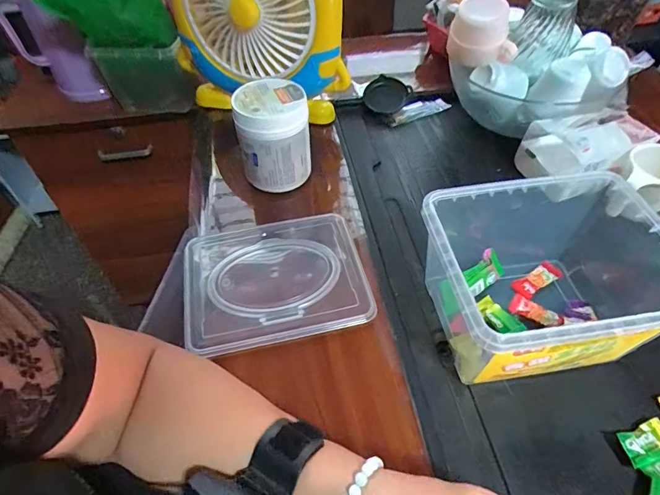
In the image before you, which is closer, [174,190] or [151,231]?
[174,190]

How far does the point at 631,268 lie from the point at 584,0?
47.9cm

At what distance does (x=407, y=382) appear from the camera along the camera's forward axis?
1.245 ft

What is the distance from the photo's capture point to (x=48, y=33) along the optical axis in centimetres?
71.3

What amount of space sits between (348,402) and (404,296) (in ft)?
0.46

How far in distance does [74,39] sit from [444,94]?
0.62 meters

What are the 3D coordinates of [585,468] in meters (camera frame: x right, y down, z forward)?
(0.212, 0.184, 0.344)

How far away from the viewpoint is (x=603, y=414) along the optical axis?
36.6cm

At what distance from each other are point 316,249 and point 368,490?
0.27 meters

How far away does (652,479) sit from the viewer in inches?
12.90

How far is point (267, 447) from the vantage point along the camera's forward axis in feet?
0.89

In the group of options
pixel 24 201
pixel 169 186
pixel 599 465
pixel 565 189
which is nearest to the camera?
pixel 599 465

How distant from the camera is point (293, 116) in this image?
44.8cm

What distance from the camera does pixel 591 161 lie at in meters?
0.49

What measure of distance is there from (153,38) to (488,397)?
2.155 ft

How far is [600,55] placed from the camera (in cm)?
53.3

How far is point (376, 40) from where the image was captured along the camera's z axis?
2.848ft

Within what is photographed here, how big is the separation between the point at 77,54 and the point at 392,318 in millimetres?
697

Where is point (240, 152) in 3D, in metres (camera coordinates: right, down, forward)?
(-0.157, -0.167, 0.728)

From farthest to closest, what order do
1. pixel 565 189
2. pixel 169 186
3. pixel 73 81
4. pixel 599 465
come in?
1. pixel 169 186
2. pixel 73 81
3. pixel 565 189
4. pixel 599 465

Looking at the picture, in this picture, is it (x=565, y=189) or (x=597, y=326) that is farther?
(x=565, y=189)

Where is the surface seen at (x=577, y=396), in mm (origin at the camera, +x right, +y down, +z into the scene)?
(226, 137, 379)

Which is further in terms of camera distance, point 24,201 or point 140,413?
point 24,201
